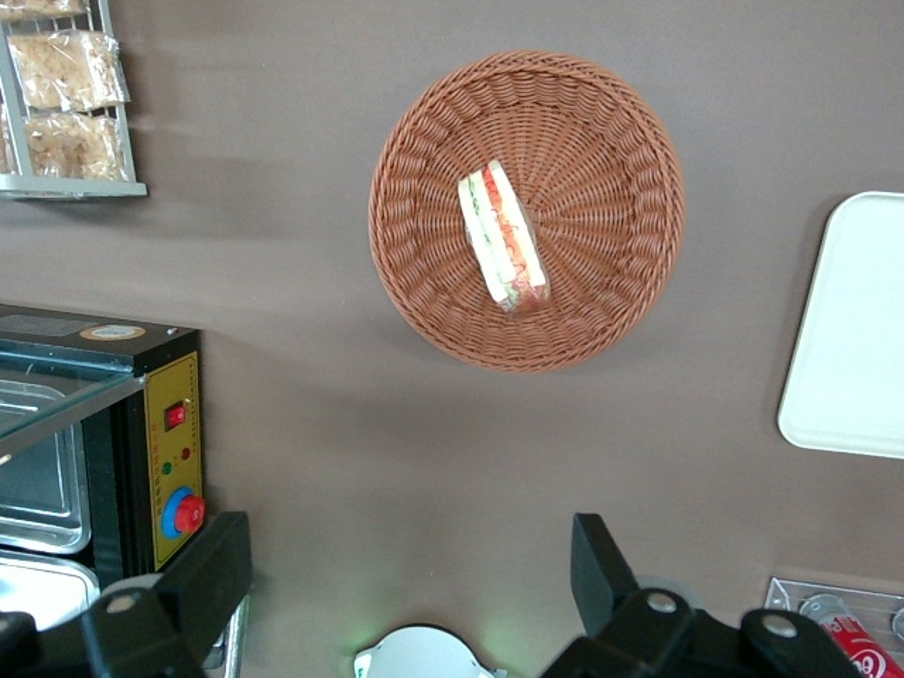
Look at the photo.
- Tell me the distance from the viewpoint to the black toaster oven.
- 54.1 cm.
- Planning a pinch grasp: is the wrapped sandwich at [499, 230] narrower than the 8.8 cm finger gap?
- Yes.
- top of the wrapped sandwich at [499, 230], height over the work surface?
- 12.4 cm.
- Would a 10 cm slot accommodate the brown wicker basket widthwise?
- No.
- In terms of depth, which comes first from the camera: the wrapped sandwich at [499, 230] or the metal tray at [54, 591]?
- The wrapped sandwich.
